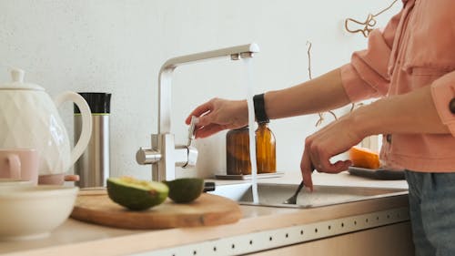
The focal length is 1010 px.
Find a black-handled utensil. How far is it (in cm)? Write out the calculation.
Pixel: (297, 192)
Edge pixels: (288, 203), (313, 167)
Span in the image = √((313 - 288)² + (203 - 167)²) = 44 px
Physical span ≈ 9.5 cm
Depth = focal length · physical span / span in the image = 1010 · 9.5 / 44 = 218.1 cm
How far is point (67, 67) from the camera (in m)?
2.286
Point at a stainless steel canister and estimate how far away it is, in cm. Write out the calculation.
Pixel: (97, 142)
Edge pixels: (92, 186), (97, 92)
Span in the image = √((97 - 92)² + (186 - 92)²) = 94 px
Physical span ≈ 20.6 cm
Depth = focal length · physical span / span in the image = 1010 · 20.6 / 94 = 221.3 cm
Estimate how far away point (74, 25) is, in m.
2.297
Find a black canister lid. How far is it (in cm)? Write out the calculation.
Pixel: (96, 102)
Edge pixels: (75, 104), (110, 103)
Span in the image = √((110 - 75)² + (104 - 103)²) = 35 px
Physical span ≈ 7.8 cm
Depth = focal length · physical span / span in the image = 1010 · 7.8 / 35 = 225.1 cm
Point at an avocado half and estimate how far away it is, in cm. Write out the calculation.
Pixel: (136, 192)
Edge pixels: (107, 189), (166, 196)
Span in the image = √((166 - 107)² + (196 - 189)²) = 59 px
Physical span ≈ 9.7 cm
Depth = focal length · physical span / span in the image = 1010 · 9.7 / 59 = 166.1 cm
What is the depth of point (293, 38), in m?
2.987
